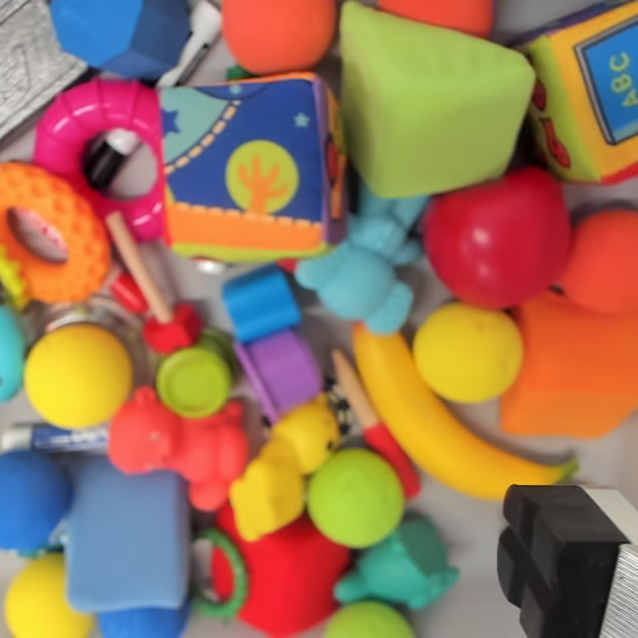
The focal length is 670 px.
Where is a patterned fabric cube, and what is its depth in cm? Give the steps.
Position in the image: (254, 166)
Edge pixels: (251, 81), (258, 261)
Size in the image = sqrt((258 - 251)^2 + (261 - 81)^2) = 180 px
True size: about 8.2 cm
Distance from the camera = focal length * true size / size in the image = 670 * 8.2 / 180 = 30.5 cm
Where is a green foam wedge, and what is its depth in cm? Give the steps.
Position in the image: (431, 96)
Edge pixels: (340, 93), (516, 139)
Size in the image = sqrt((516 - 340)^2 + (139 - 93)^2) = 182 px
True size: about 9.3 cm
Distance from the camera = focal length * true size / size in the image = 670 * 9.3 / 182 = 34.2 cm
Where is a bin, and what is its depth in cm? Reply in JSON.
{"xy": [606, 459], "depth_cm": 46.7}
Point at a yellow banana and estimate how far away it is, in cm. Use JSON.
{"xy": [427, 419], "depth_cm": 42.4}
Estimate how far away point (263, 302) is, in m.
0.41
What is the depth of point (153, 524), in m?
0.44
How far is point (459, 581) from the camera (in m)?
0.50
